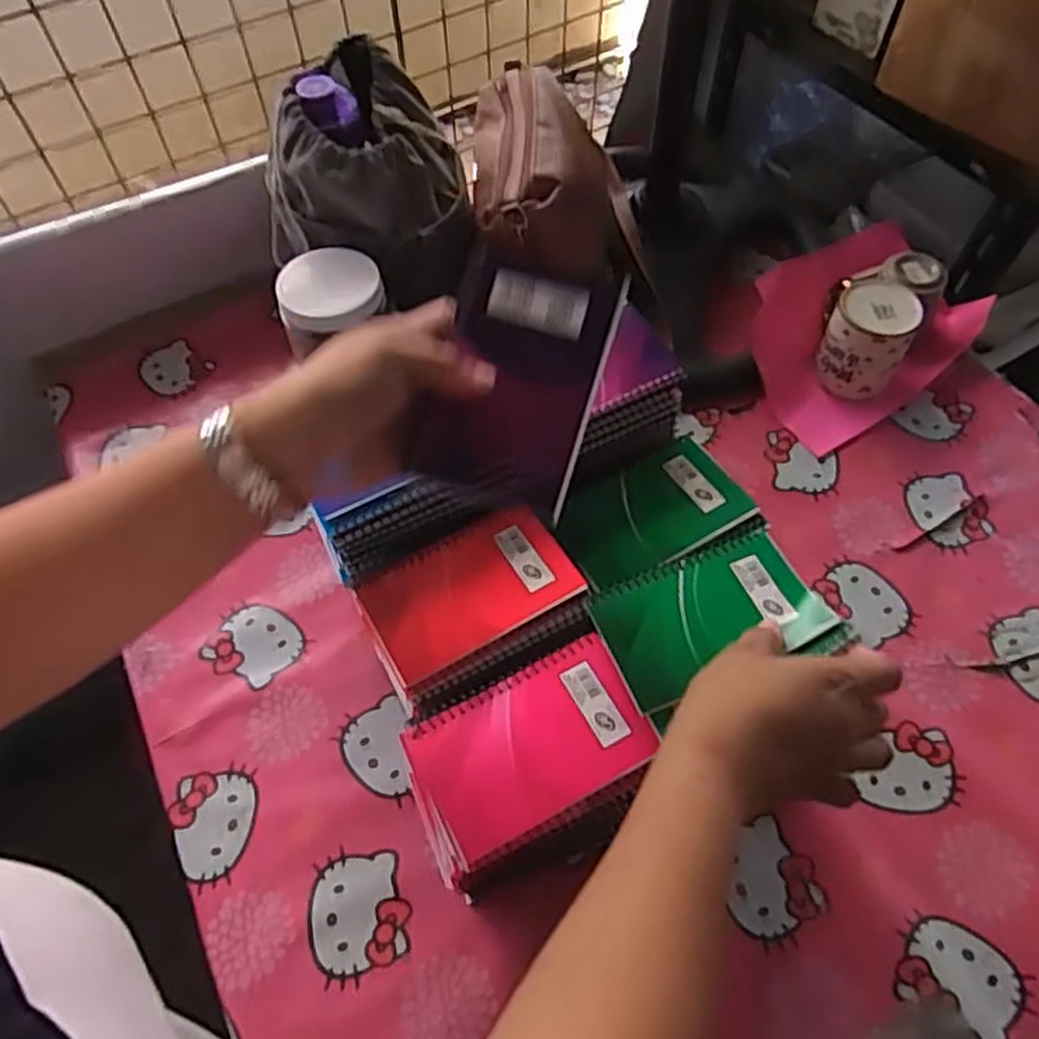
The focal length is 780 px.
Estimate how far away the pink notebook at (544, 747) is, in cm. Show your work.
Edge pixels: (427, 839), (650, 722)
Real size: about 14.8 cm
Apparent size = sqrt((650 - 427)^2 + (839 - 722)^2) = 252 px
Depth = focal length * real size / apparent size = 780 * 14.8 / 252 = 45.8 cm
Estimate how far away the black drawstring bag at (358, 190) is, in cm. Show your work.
Edge pixels: (388, 50), (388, 306)
Real size: about 24.7 cm
Apparent size = 306 - 50 = 256 px
Depth = focal length * real size / apparent size = 780 * 24.7 / 256 = 75.3 cm
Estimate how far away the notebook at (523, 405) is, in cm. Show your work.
Edge pixels: (543, 274), (472, 494)
Real size: about 11.8 cm
Apparent size = sqrt((543 - 472)^2 + (494 - 274)^2) = 231 px
Depth = focal length * real size / apparent size = 780 * 11.8 / 231 = 39.8 cm
